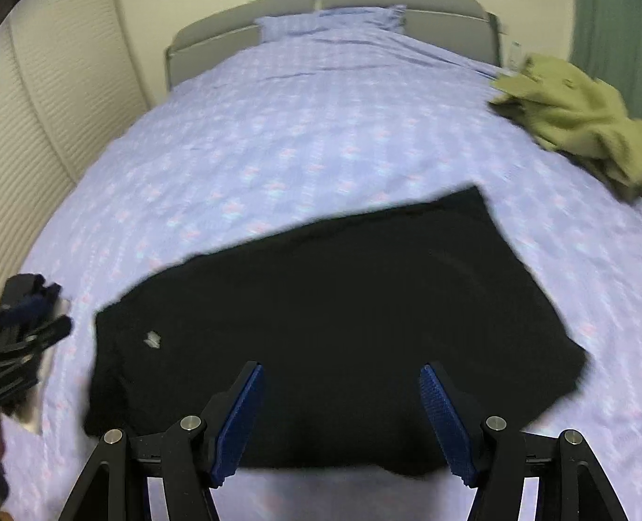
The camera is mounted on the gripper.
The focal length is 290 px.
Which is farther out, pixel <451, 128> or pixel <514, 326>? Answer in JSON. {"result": "pixel <451, 128>"}
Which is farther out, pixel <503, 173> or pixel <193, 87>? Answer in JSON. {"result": "pixel <193, 87>"}
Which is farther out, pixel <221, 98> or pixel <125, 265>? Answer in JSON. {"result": "pixel <221, 98>"}
